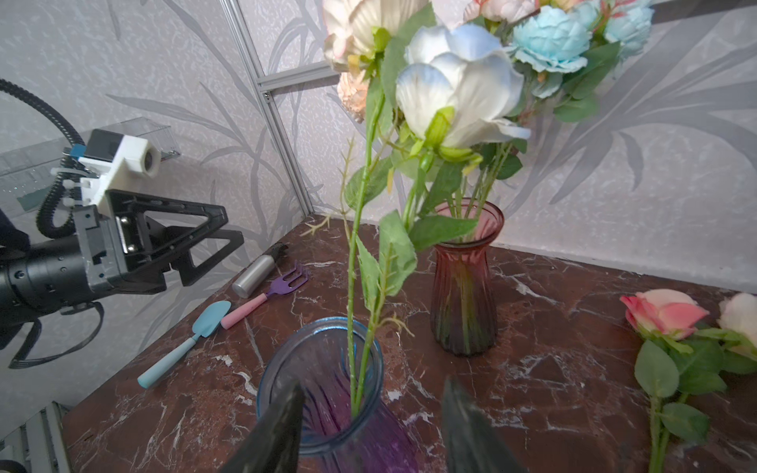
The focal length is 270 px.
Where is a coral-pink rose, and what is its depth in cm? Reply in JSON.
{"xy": [663, 311], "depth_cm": 35.8}
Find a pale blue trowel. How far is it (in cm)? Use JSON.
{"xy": [206, 324], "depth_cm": 59.3}
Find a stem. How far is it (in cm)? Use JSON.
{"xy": [374, 119], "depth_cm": 20.0}
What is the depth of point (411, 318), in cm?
49.9
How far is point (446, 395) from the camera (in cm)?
9.0
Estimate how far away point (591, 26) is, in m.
0.258
